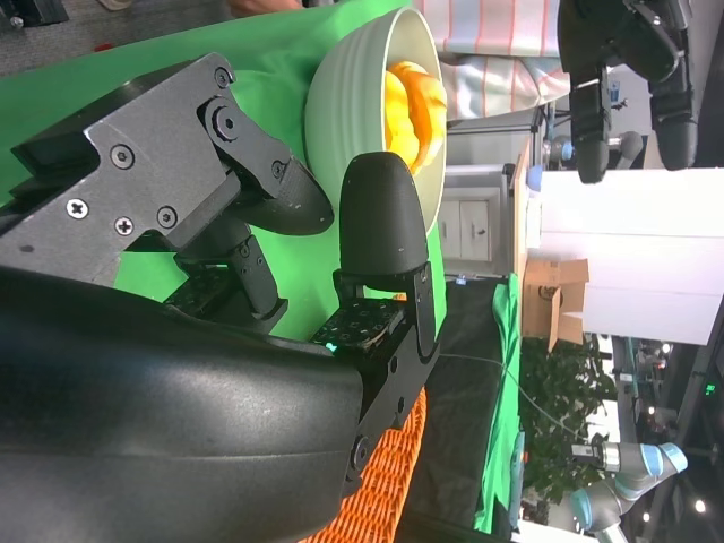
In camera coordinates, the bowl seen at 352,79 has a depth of 0.282 metres.
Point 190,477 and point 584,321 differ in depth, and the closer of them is point 190,477.
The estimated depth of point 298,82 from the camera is 0.328 metres.
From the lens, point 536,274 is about 2.416 metres away.
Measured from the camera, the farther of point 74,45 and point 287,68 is point 74,45.
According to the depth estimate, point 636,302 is 2.562 metres from the camera.
